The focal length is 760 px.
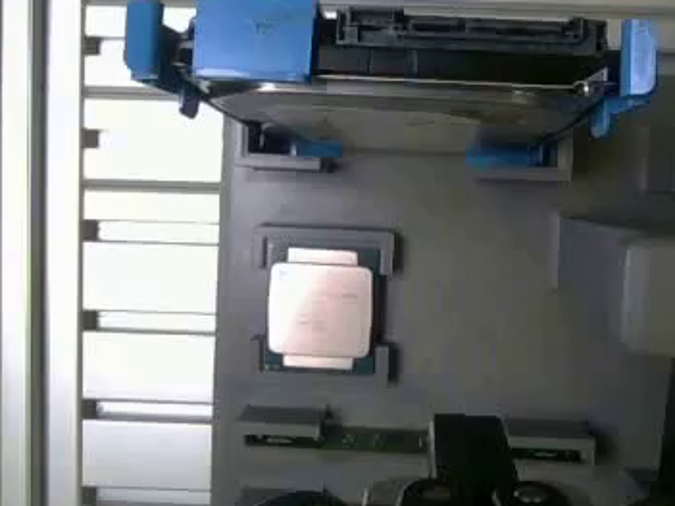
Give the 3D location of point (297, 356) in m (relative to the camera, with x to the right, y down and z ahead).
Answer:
(-0.016, 0.043, 0.316)

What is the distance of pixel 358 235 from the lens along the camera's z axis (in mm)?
311

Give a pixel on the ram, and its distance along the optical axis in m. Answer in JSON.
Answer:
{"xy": [331, 435], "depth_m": 0.328}

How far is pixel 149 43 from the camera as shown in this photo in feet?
0.564

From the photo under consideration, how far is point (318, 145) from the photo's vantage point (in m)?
0.293

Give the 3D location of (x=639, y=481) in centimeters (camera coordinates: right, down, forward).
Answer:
(12.6, 9.5, 30.7)

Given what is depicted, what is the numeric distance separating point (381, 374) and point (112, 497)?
14.2cm

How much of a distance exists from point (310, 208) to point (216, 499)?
13.4 cm

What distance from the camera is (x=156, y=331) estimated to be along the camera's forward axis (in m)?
0.345

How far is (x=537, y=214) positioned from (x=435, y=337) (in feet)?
0.221

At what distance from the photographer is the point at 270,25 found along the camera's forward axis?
0.545ft

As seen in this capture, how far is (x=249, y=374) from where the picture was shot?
0.331m

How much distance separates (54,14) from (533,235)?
0.229m

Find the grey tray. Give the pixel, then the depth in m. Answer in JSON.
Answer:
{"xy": [462, 258], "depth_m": 0.317}

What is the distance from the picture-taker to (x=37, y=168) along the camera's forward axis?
347 mm

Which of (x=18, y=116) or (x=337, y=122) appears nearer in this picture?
(x=337, y=122)

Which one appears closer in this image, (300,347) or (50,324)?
(300,347)

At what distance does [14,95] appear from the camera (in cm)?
34.1
